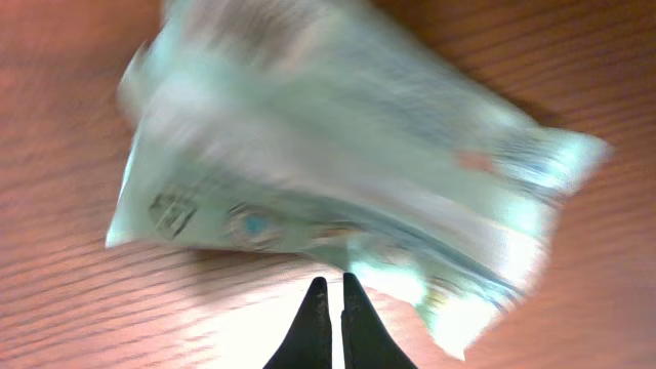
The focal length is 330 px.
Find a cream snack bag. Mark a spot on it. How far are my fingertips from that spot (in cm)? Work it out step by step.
Where the fingertips would meet: pixel (324, 305), depth ~ 9.5 cm
Cream snack bag: pixel (326, 150), depth ~ 10.1 cm
Ahead = object depth - fingertip depth = 10.1 - 9.5 = 0.6 cm
Right of the fingertips ~ 0.1 cm
Down from the fingertips ~ -4.5 cm
Straight-line distance = sqrt(ahead**2 + right**2 + down**2) = sqrt(0.6**2 + 0.1**2 + (-4.5)**2) = 4.5 cm
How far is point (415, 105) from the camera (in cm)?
10.3
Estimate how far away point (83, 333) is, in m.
0.11
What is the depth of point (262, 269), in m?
0.11
